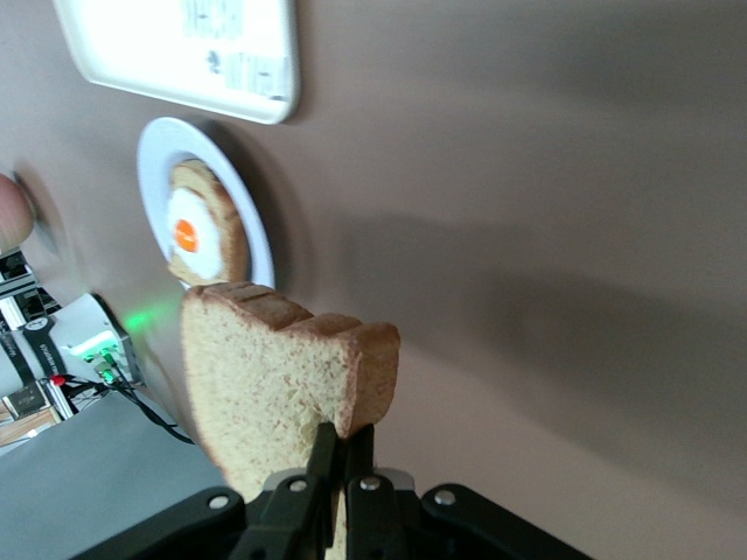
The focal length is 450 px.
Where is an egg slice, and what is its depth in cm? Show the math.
Pixel: (195, 236)
Edges: (188, 189), (200, 275)
Size in the image = √((200 - 188)² + (275 - 189)²) = 87 px
True size ≈ 8.4 cm
Depth = focal length × true size / size in the image = 450 × 8.4 / 87 = 43.4 cm
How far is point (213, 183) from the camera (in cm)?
40.1
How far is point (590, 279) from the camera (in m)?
0.244
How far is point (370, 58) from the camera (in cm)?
27.8
